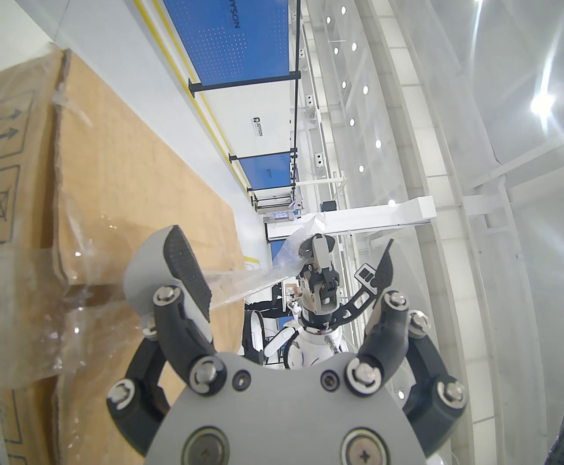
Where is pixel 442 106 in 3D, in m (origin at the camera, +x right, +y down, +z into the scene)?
(4.982, -4.070, 6.456)

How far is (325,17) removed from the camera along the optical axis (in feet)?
26.526

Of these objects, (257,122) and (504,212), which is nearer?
(257,122)

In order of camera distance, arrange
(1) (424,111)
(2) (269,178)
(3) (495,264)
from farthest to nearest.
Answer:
(1) (424,111) → (3) (495,264) → (2) (269,178)

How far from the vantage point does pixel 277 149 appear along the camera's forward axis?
3.435 m

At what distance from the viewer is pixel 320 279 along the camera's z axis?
0.998ft

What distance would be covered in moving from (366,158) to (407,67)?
3.244 m

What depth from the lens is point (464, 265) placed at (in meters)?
6.130

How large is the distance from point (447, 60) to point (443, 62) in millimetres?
197

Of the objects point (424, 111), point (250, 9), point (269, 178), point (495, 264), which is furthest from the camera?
point (424, 111)

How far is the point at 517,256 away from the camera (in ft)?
15.824

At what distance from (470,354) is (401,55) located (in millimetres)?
9663

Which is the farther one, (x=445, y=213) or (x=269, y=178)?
(x=445, y=213)

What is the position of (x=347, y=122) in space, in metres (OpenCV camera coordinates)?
(2.391, -4.365, 8.242)

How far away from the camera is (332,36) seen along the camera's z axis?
26.735 ft

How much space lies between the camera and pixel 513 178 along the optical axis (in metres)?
4.937

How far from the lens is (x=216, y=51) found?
6.023 ft

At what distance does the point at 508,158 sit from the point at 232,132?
6.569m

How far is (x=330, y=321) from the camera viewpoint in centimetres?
33.5

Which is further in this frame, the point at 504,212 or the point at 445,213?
the point at 445,213

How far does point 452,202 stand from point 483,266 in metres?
2.104

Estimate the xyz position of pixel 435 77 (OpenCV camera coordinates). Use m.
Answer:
(4.817, -5.048, 6.414)

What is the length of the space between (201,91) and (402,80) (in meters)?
7.516
